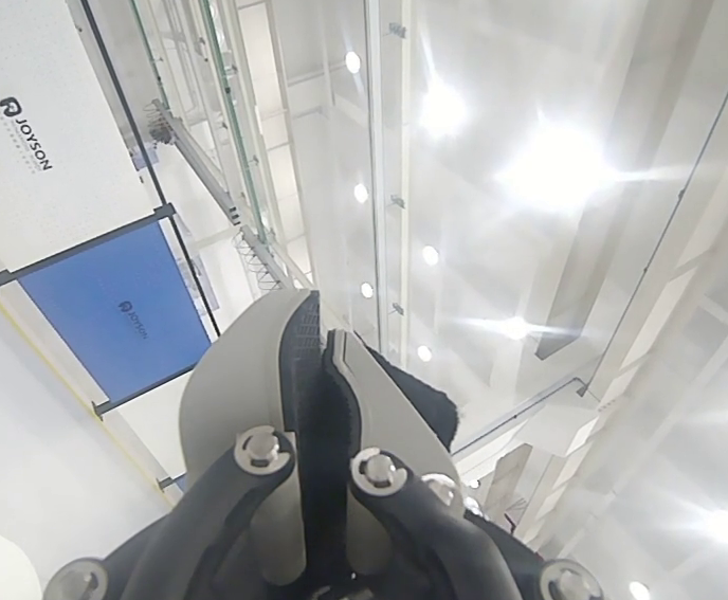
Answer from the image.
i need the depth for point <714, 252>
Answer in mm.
Approx. 3895 millimeters
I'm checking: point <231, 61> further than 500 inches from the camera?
No
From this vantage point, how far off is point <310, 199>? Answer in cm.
Approx. 712.0 centimeters
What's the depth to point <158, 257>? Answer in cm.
Approx. 343.3 centimeters
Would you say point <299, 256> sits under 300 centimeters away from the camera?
No
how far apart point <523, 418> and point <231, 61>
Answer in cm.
Approx. 556.0 centimeters
